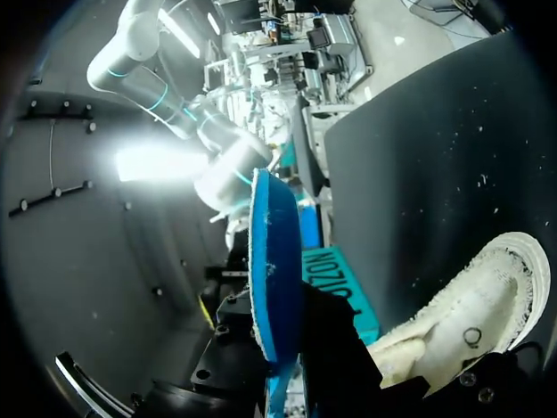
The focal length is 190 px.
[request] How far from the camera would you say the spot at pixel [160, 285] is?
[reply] 2533 millimetres.
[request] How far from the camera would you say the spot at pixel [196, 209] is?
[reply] 3860 millimetres.
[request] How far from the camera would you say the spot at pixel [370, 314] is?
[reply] 326 millimetres.
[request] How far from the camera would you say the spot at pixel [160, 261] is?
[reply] 2635 millimetres.
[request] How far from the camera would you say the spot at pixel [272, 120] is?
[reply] 4414 millimetres.
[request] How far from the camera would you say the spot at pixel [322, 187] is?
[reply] 1300 millimetres.
